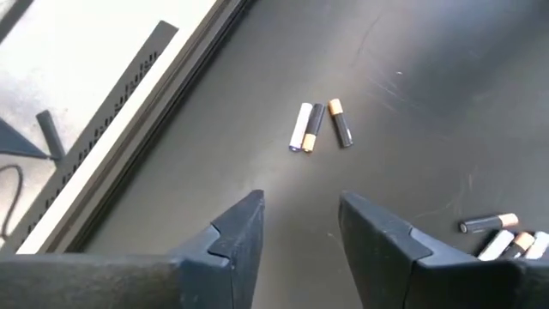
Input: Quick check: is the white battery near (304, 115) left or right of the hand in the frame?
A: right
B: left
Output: A
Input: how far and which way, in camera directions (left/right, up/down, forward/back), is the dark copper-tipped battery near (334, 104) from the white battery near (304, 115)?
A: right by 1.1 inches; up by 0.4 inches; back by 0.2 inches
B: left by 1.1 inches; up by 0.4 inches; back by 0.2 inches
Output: A
